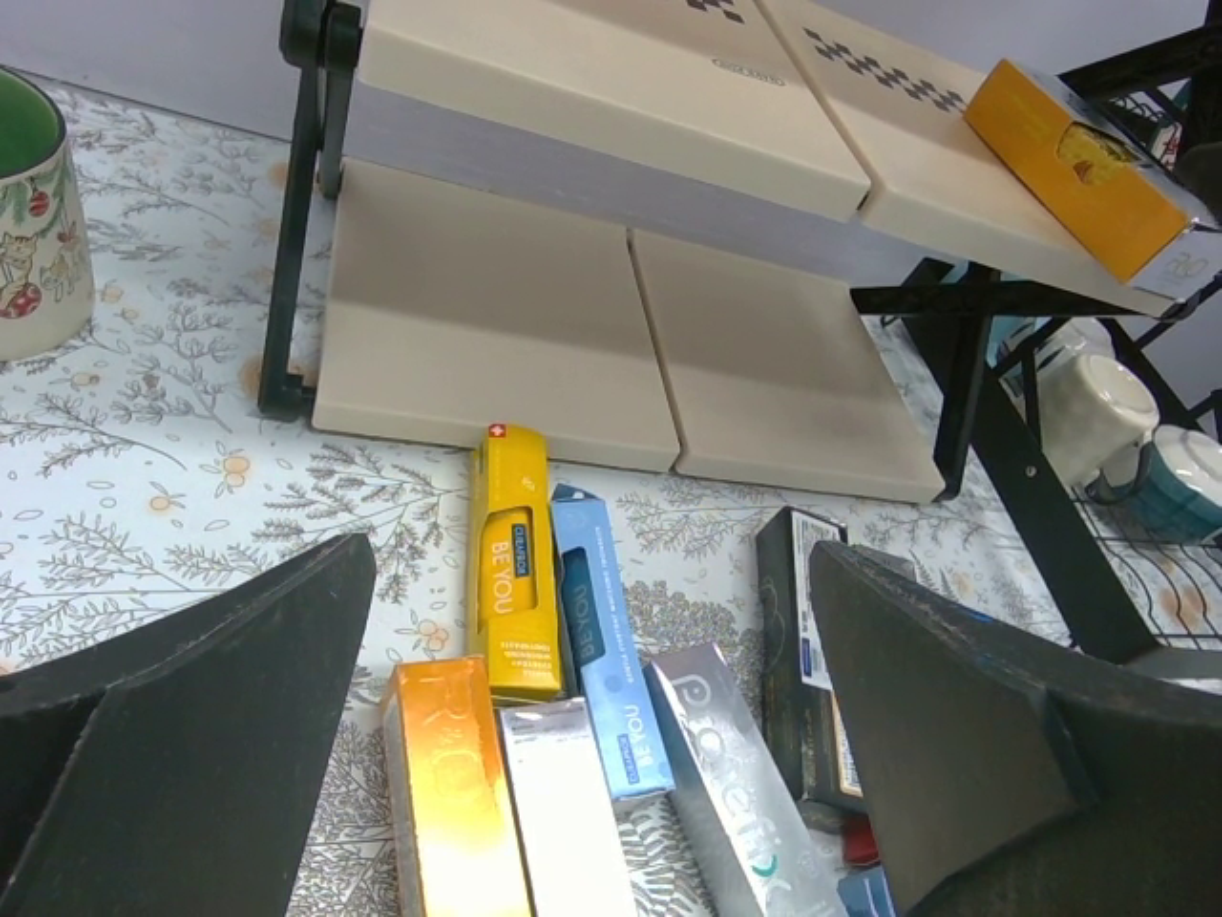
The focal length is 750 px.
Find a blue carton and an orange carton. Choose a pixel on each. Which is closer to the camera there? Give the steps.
Blue carton: at (634, 763), depth ≈ 34.5 cm
Orange carton: at (1142, 224), depth ≈ 39.0 cm
Depths: 34.5 < 39.0
Closer: blue carton
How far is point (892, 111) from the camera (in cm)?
44.0
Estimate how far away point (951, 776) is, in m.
0.092
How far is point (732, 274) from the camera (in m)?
0.653
